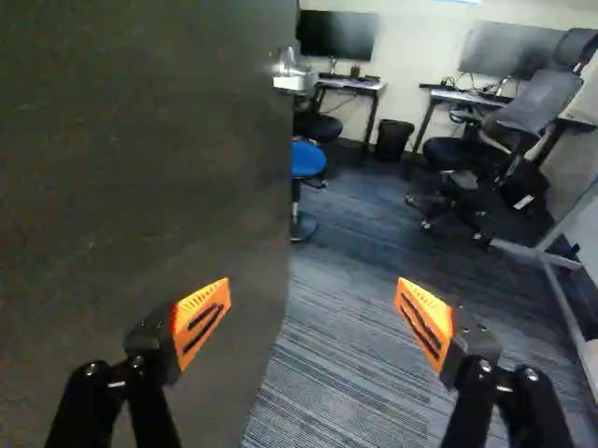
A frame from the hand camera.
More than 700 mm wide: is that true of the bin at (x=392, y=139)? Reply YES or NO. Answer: NO.
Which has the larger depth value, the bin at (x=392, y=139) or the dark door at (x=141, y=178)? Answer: bin
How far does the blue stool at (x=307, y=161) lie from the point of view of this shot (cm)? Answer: 120.8
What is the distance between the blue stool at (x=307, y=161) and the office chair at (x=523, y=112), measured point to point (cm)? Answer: 138.8
